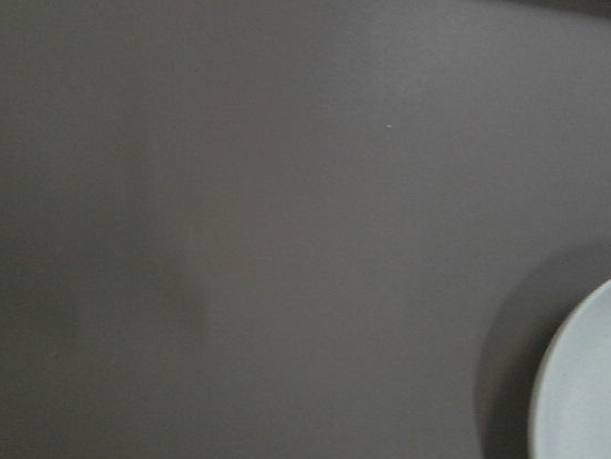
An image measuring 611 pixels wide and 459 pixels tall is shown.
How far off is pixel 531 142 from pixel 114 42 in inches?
9.60

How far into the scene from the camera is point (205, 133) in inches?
10.89

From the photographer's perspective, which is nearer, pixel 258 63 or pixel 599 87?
pixel 258 63

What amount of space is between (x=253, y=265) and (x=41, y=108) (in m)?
0.135

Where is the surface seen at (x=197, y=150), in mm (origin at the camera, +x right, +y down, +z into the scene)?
(-57, -42, 275)

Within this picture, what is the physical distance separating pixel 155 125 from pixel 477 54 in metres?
0.193

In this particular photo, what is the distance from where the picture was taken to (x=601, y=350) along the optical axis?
0.988ft

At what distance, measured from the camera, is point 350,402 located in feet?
0.894

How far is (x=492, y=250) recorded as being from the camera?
11.76 inches

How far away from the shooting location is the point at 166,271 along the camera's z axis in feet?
0.865

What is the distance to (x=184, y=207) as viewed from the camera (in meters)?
0.270

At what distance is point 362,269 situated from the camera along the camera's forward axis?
283 mm

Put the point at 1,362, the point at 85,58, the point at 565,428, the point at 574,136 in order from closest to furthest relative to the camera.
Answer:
the point at 1,362
the point at 85,58
the point at 565,428
the point at 574,136

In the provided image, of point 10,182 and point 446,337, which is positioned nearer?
point 10,182

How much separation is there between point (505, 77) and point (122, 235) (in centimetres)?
23.9

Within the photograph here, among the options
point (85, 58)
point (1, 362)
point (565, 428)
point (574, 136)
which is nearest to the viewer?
point (1, 362)

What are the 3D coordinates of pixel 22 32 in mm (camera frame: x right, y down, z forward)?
(-147, -102, 266)

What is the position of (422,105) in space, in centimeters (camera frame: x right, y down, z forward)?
(6.7, -7.2, 30.2)

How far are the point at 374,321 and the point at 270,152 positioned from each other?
107 millimetres

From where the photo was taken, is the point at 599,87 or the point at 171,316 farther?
the point at 599,87

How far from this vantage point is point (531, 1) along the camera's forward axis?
1.069 ft

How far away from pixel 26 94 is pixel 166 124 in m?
0.072

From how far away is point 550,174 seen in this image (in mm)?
312
